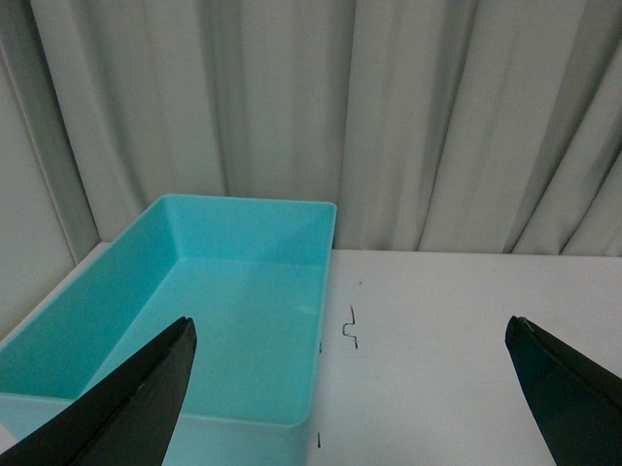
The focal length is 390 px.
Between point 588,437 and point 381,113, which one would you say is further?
point 381,113

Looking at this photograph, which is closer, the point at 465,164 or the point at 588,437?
the point at 588,437

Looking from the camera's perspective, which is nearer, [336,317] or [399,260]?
[336,317]

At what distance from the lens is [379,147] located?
502 mm

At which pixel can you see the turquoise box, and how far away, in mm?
[244, 311], 482 mm

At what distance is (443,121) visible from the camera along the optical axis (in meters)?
0.49

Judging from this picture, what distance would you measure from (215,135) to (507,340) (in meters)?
0.46

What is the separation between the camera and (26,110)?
1.511 ft

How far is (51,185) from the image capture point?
1.664ft

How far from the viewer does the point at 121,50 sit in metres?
0.46

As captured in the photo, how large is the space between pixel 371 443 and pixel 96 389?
32.4cm

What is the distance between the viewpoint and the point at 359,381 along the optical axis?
0.40 meters

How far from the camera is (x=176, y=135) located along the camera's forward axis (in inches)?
19.61

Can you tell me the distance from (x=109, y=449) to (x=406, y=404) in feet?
1.18

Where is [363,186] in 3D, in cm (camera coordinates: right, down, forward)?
(7.3, -7.1, 53.4)

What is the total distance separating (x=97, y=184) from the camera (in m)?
0.56

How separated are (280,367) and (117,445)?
1.158 ft

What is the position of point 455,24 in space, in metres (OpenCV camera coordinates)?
(0.165, -0.244, 0.439)
